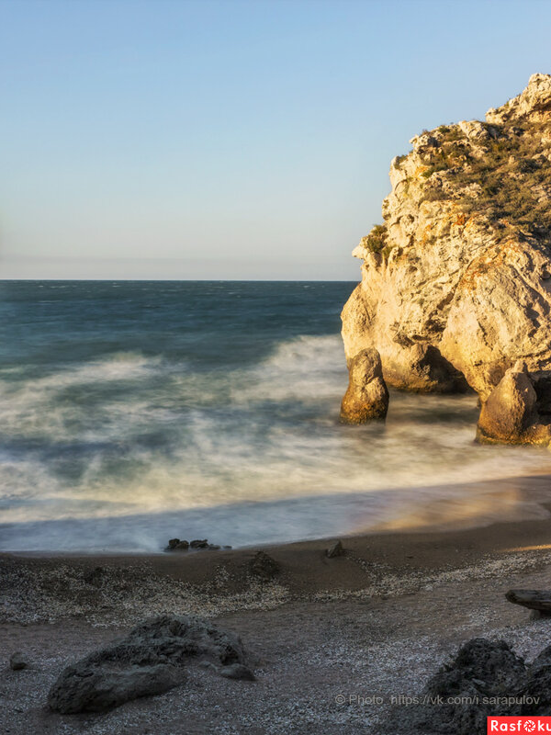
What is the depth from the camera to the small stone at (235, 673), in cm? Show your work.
Edge pixels: (218, 670), (254, 673)
Physical span across the view ~ 32.9 cm
Span in pixels = sqrt((254 - 218)**2 + (673 - 670)**2) = 36 px
Focal length ~ 650 px
Distance from the camera = focal length * physical span / span in pixels = 650 * 32.9 / 36 = 594.0 cm
